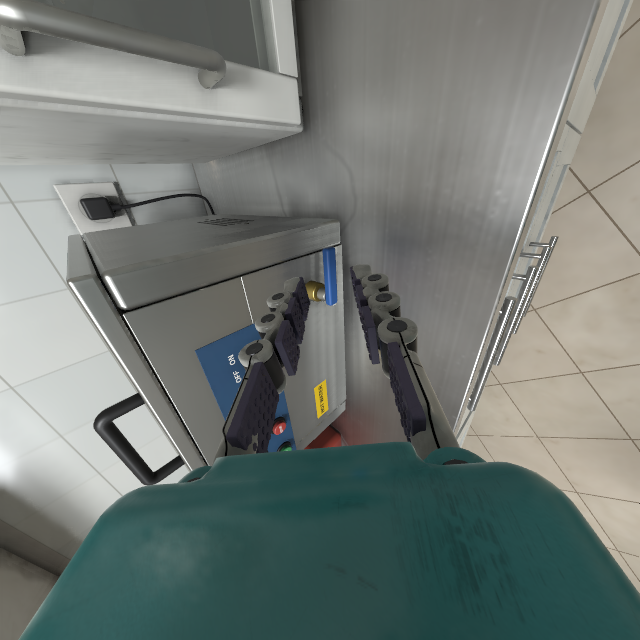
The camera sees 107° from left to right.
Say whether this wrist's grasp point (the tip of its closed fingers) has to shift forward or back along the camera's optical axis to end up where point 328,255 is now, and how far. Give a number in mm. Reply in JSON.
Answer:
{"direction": "forward", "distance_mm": 78}

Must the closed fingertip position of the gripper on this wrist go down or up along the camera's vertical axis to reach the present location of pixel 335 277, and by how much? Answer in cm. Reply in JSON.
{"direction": "up", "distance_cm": 3.1}

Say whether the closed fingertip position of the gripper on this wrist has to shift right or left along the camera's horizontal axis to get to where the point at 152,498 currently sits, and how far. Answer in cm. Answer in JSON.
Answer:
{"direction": "left", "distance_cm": 3.7}

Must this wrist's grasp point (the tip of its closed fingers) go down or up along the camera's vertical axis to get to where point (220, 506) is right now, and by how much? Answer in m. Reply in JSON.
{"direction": "down", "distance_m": 0.045}

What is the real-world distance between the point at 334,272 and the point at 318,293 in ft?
0.106

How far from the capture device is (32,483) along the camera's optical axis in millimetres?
507

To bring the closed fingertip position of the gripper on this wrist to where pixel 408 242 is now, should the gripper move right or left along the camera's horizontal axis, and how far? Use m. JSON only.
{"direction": "right", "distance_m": 0.086}

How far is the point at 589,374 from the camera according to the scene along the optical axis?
0.876m

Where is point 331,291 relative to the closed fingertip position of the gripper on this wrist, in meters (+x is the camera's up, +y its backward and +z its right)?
(0.017, -0.098, 0.006)

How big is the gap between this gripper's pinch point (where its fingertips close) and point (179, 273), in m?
0.118

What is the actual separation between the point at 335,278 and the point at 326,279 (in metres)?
0.010

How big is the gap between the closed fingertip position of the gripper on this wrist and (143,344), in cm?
14.5

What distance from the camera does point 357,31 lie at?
20.1 centimetres

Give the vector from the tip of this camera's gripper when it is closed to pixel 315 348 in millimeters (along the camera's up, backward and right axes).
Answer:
(-53, -173, -12)

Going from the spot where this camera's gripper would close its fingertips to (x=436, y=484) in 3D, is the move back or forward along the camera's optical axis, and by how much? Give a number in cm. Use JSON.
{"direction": "back", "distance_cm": 11.3}

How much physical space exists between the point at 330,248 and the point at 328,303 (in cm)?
5.8

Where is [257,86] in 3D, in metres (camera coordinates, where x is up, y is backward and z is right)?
(0.203, -0.203, -0.054)

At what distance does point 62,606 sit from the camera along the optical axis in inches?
1.32

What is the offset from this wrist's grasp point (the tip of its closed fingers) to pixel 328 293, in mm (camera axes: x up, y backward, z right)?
(15, -99, 3)

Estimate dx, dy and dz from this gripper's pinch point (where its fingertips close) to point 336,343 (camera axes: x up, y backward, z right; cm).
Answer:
(-4.9, -20.5, 1.9)
